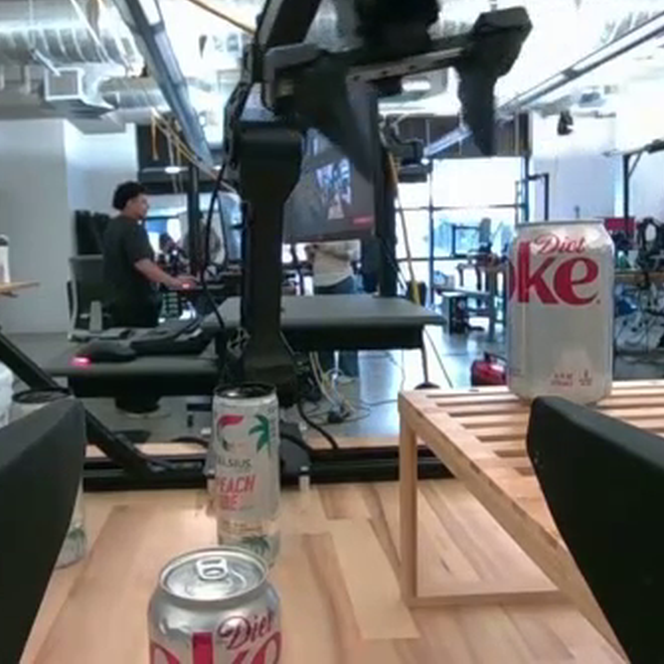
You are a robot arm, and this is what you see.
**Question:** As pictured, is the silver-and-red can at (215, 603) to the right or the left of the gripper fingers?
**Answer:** left

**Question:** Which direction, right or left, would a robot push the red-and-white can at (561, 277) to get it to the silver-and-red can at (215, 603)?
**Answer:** left

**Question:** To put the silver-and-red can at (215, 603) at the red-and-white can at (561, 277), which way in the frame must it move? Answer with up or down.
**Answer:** up

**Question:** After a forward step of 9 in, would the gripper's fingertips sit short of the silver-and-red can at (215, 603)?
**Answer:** no

